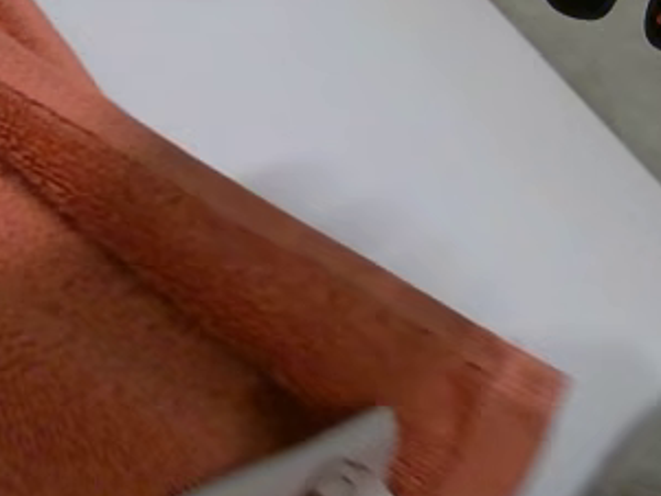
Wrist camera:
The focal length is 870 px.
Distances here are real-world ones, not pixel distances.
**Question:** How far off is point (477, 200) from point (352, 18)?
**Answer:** The distance from point (352, 18) to point (477, 200) is 4.4 in.

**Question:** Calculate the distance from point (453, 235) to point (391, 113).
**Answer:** A straight line from point (453, 235) to point (391, 113) would be 2.6 in long.

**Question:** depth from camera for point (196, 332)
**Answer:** Measured from the camera, point (196, 332) is 8.0 in away.

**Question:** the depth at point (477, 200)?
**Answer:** Looking through the camera, point (477, 200) is about 14.4 in away.

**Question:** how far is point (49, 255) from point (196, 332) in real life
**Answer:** A straight line from point (196, 332) to point (49, 255) would be 1.5 in long.

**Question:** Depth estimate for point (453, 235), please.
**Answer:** Relative to the camera, point (453, 235) sits at a depth of 13.1 in.

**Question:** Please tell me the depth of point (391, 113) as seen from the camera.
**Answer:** Measured from the camera, point (391, 113) is 14.5 in away.

